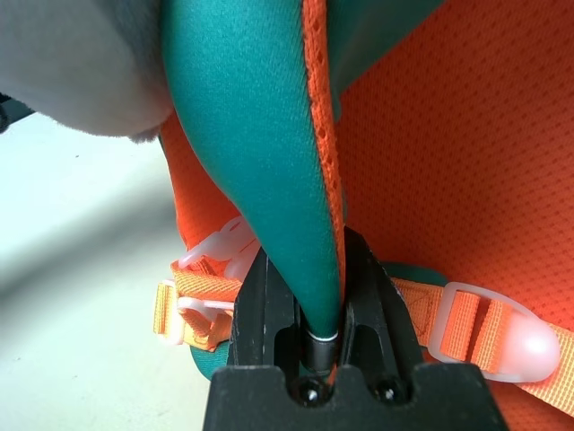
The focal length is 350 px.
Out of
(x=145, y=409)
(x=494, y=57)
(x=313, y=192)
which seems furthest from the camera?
(x=145, y=409)

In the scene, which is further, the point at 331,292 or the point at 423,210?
the point at 423,210

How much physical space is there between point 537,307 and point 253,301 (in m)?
0.104

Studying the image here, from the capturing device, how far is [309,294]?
0.081m

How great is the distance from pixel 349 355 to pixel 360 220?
0.066m

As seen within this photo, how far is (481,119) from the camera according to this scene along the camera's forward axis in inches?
4.21

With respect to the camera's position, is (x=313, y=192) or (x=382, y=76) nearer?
(x=313, y=192)

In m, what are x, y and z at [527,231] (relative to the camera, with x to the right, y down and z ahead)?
(0.082, 0.005, 0.116)

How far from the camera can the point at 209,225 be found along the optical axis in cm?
15.4

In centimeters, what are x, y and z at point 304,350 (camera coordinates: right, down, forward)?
(0.6, 3.5, 9.1)

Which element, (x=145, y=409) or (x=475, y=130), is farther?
(x=145, y=409)

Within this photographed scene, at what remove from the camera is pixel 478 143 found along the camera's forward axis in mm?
110

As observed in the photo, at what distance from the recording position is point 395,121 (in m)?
0.116

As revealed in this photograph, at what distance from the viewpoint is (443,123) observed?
0.366 ft

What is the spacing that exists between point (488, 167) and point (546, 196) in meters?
0.019

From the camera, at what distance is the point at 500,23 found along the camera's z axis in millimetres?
95

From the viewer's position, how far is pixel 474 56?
3.92 inches

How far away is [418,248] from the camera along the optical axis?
0.137 m

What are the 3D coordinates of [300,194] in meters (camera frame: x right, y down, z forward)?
(0.004, -0.004, 0.068)

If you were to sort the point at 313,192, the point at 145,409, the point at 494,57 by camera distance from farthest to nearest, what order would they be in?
the point at 145,409, the point at 494,57, the point at 313,192

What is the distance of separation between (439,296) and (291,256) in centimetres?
7.2

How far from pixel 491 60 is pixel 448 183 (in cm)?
3.9

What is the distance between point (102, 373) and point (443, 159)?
0.241m
